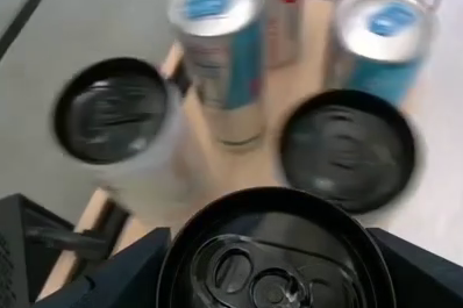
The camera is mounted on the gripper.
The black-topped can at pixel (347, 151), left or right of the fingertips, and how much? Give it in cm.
About 3.4 cm right.
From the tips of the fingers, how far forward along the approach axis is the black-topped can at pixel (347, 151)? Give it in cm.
Roughly 4.7 cm ahead of the tips.
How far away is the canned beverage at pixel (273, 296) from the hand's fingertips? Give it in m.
Close to 0.026 m.
